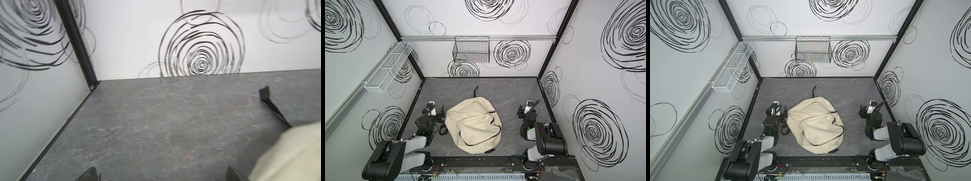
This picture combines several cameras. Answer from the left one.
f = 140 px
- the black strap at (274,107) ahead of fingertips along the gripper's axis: 22.3cm.
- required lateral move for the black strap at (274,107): Right.
